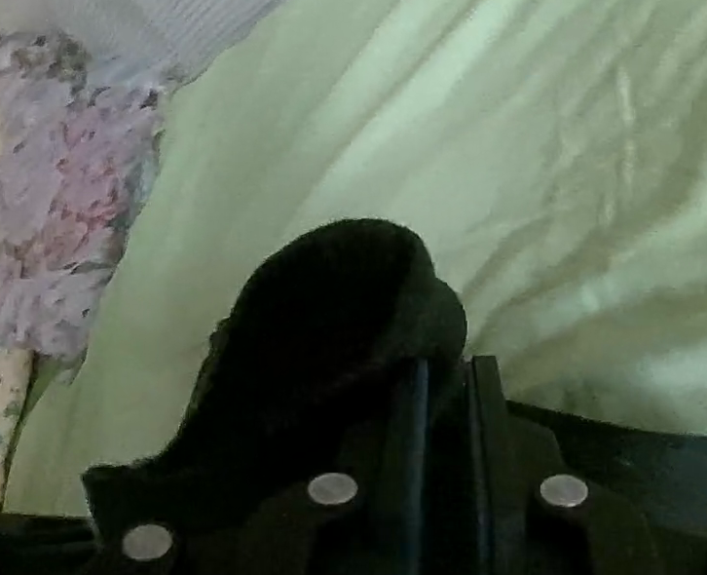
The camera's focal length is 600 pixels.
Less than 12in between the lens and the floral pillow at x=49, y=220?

no

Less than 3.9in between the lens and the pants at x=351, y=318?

no

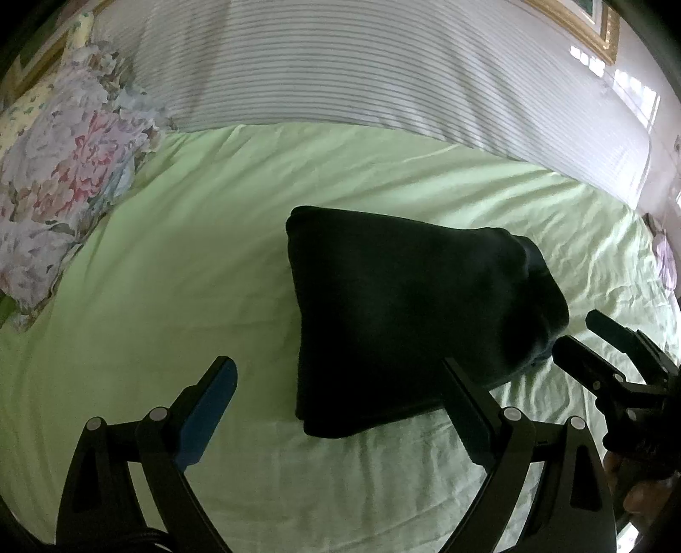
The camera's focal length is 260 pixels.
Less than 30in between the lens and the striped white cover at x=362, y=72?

yes

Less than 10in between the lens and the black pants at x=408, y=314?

yes

